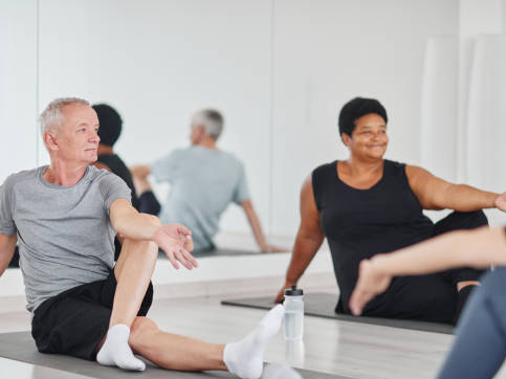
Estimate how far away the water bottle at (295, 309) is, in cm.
375.2
